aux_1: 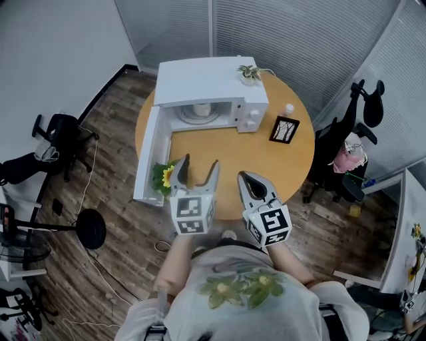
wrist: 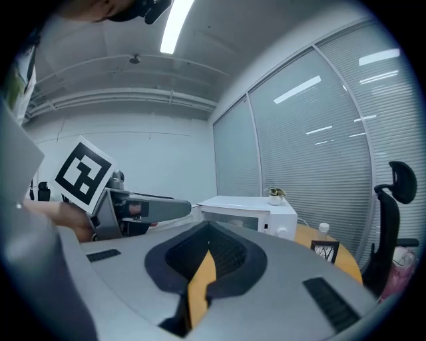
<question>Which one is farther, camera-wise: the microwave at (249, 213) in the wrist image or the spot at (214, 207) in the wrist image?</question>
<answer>The spot at (214, 207) in the wrist image</answer>
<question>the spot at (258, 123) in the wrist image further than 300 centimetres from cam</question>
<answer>No</answer>
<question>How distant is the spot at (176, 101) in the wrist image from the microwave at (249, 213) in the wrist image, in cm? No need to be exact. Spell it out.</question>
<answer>Two hundred twenty-three centimetres</answer>
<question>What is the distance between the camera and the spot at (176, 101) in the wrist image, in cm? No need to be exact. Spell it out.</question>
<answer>One hundred seventy centimetres</answer>
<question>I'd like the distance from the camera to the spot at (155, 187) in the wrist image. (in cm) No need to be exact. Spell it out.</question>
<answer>One hundred seventy-two centimetres</answer>
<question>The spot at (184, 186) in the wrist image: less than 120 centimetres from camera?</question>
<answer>No</answer>
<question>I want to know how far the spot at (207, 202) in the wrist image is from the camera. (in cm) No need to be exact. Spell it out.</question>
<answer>Fifty-three centimetres</answer>
